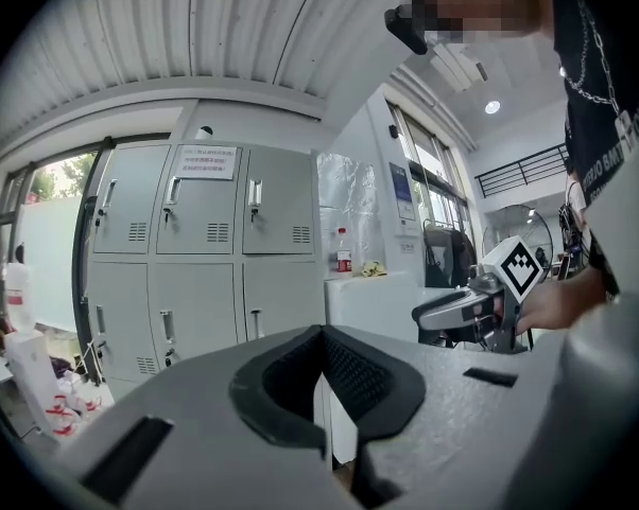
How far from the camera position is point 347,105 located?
1.075 m

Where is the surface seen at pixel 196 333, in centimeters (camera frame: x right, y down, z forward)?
(-39.2, 25.6, 41.4)

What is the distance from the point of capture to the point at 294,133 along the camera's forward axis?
1.148m

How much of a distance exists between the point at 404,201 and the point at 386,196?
28.8cm

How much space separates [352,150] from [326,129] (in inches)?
12.95

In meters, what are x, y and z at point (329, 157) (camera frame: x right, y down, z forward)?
(0.056, -0.536, 0.791)

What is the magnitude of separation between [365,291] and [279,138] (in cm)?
128.4

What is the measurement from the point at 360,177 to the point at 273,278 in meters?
0.747

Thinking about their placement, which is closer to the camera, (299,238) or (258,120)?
(299,238)

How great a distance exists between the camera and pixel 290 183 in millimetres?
596

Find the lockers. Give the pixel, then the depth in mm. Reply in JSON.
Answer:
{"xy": [207, 200], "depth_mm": 468}

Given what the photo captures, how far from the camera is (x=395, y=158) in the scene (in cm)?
168.9

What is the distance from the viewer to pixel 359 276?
2.462 feet

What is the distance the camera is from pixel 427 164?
2700 millimetres

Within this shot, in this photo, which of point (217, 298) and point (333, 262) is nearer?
point (217, 298)

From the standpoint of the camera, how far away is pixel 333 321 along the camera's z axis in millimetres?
609

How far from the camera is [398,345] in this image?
0.073 meters

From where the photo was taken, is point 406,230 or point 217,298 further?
point 406,230
